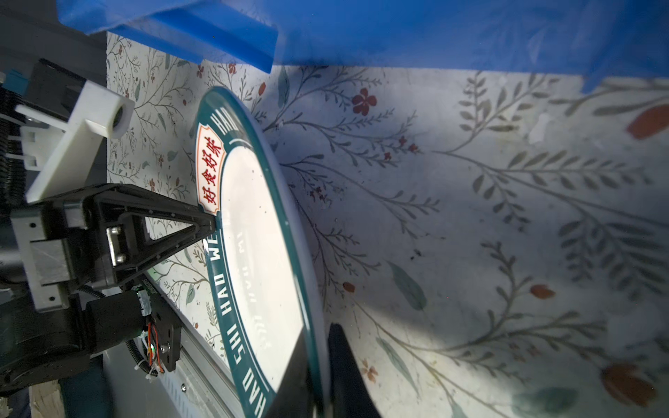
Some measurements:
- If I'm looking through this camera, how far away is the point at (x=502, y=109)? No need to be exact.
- I'd say 9 cm.
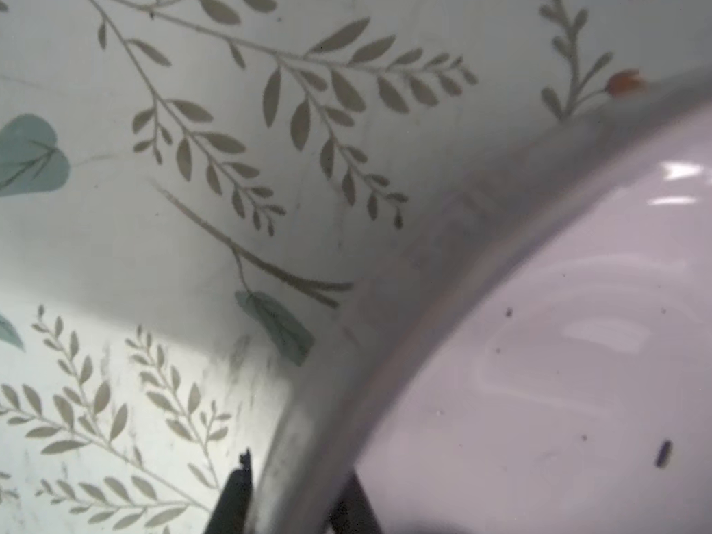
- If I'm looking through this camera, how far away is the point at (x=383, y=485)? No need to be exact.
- I'd say 11 cm.
